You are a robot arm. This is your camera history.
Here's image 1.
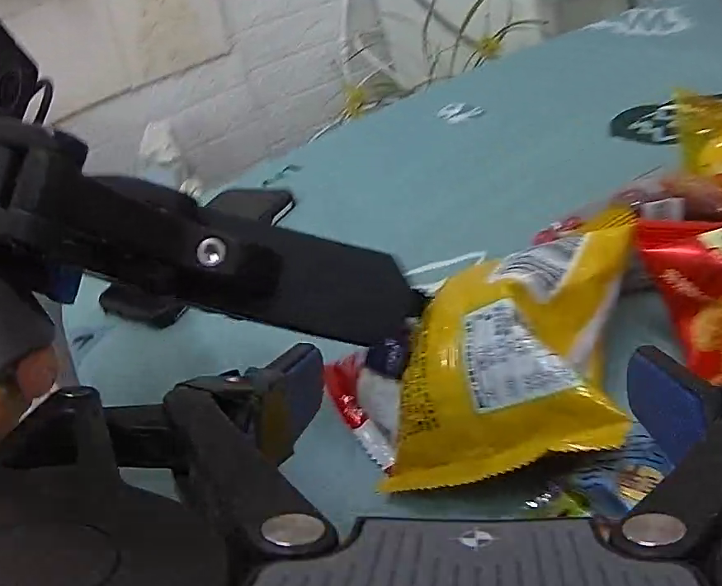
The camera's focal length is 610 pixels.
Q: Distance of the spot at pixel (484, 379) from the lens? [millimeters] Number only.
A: 169
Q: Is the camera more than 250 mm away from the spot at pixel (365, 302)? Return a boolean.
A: false
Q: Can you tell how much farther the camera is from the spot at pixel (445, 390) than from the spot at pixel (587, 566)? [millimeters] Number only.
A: 126
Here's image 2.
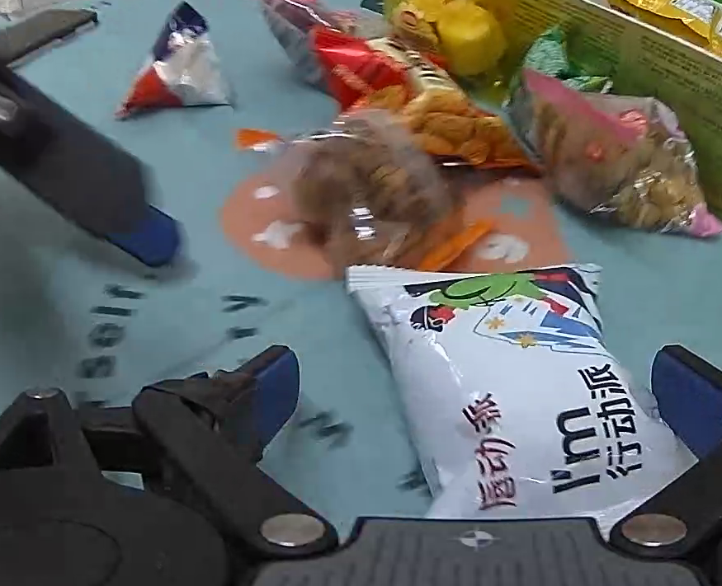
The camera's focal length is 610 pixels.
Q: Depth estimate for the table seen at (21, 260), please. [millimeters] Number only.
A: 211
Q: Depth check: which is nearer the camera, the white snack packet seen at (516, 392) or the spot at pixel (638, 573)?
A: spot at pixel (638, 573)
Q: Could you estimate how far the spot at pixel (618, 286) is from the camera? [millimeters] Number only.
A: 201
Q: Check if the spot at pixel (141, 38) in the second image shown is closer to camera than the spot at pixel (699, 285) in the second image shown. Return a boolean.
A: false
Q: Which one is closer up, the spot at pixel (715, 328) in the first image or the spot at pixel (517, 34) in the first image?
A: spot at pixel (715, 328) in the first image
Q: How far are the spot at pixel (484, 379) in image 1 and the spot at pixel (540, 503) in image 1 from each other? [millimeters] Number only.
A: 48
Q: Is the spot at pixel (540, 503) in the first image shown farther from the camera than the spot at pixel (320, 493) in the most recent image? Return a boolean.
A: true
